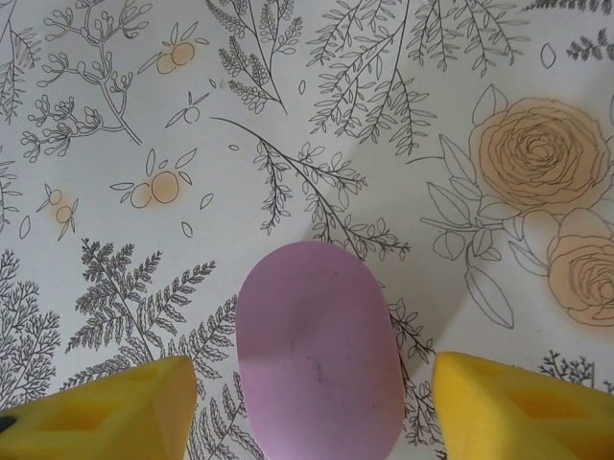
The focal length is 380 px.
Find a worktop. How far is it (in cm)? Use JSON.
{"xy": [289, 115], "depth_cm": 13.8}
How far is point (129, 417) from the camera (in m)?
0.063
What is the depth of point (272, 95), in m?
0.141
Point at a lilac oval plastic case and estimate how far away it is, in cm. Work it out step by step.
Position in the image: (317, 356)
Edges: (238, 361), (396, 345)
Apparent size = √((396 − 238)² + (361 − 345)²) = 159 px
Real size ≈ 4.0 cm
Distance = focal length × real size / apparent size = 380 × 4.0 / 159 = 9.6 cm
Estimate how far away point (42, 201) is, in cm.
14.9
